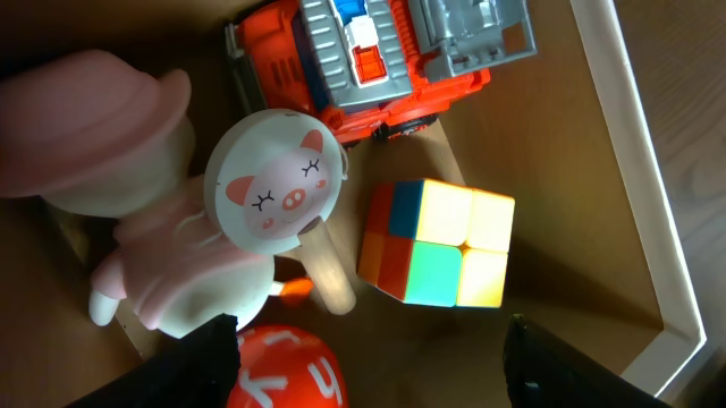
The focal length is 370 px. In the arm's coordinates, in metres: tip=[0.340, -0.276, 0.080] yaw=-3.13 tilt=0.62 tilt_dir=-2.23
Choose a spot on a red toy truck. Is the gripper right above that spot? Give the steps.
Red toy truck: at (331, 62)
Going straight down, the gripper lands at: (293, 279)
Offset right in the image ≈ -0.003 m
Offset up in the image ≈ 0.077 m
Image right, in the arm's axes = (cos(yaw), sin(yaw)) = (cos(-3.13), sin(-3.13)) = (-1.000, -0.012)
Image up, in the arm's axes = (-sin(yaw), cos(yaw)) = (0.012, -1.000)
Move = offset right · image right + offset up · image up = -0.003 · (-1.000, -0.012) + 0.077 · (0.012, -1.000) = (0.004, -0.077) m
Goal = tip + move = (0.340, -0.276) + (0.004, -0.077) = (0.344, -0.353) m
Distance to move = √(0.004² + (-0.077)²) = 0.077 m
Lined up (within 0.02 m)? 0.077 ≥ 0.02, so no
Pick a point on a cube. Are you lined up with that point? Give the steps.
Cube: at (435, 248)
Going straight down, the gripper lands at: (293, 279)
Offset right in the image ≈ 0.048 m
Offset up in the image ≈ 0.016 m
Image right, in the arm's axes = (cos(yaw), sin(yaw)) = (cos(-3.13), sin(-3.13)) = (-1.000, -0.012)
Image up, in the arm's axes = (-sin(yaw), cos(yaw)) = (0.012, -1.000)
Move = offset right · image right + offset up · image up = 0.048 · (-1.000, -0.012) + 0.016 · (0.012, -1.000) = (-0.048, -0.017) m
Goal = tip + move = (0.340, -0.276) + (-0.048, -0.017) = (0.292, -0.293) m
Distance to move = √((-0.048)² + (-0.017)²) = 0.051 m
Lined up (within 0.02 m)? 0.051 ≥ 0.02, so no
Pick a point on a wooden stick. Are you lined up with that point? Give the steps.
Wooden stick: at (319, 254)
Going straight down, the gripper lands at: (293, 279)
Offset right in the image ≈ 0.014 m
Offset up in the image ≈ 0.010 m
Image right, in the arm's axes = (cos(yaw), sin(yaw)) = (cos(-3.13), sin(-3.13)) = (-1.000, -0.012)
Image up, in the arm's axes = (-sin(yaw), cos(yaw)) = (0.012, -1.000)
Move = offset right · image right + offset up · image up = 0.014 · (-1.000, -0.012) + 0.010 · (0.012, -1.000) = (-0.014, -0.010) m
Goal = tip + move = (0.340, -0.276) + (-0.014, -0.010) = (0.326, -0.286) m
Distance to move = √((-0.014)² + (-0.010)²) = 0.017 m
Lined up (within 0.02 m)? 0.017 < 0.02, so yes
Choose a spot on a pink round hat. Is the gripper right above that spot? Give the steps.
Pink round hat: at (89, 111)
Going straight down, the gripper lands at: (293, 279)
Offset right in the image ≈ -0.068 m
Offset up in the image ≈ 0.060 m
Image right, in the arm's axes = (cos(yaw), sin(yaw)) = (cos(-3.13), sin(-3.13)) = (-1.000, -0.012)
Image up, in the arm's axes = (-sin(yaw), cos(yaw)) = (0.012, -1.000)
Move = offset right · image right + offset up · image up = -0.068 · (-1.000, -0.012) + 0.060 · (0.012, -1.000) = (0.069, -0.059) m
Goal = tip + move = (0.340, -0.276) + (0.069, -0.059) = (0.409, -0.335) m
Distance to move = √(0.069² + (-0.059)²) = 0.091 m
Lined up (within 0.02 m)? 0.091 ≥ 0.02, so no
